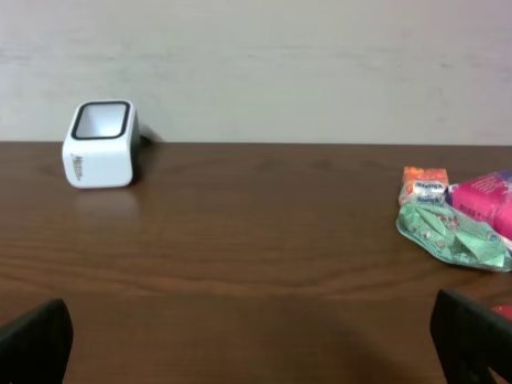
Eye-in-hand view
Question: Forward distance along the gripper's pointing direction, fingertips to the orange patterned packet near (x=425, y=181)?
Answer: 333 mm

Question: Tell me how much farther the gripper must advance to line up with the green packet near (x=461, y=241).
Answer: 208 mm

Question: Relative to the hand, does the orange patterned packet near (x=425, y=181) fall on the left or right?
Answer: right

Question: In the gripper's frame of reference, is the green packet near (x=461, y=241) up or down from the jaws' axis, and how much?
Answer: down by 100 mm

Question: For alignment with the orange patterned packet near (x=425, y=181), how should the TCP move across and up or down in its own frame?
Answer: right by 219 mm, down by 92 mm

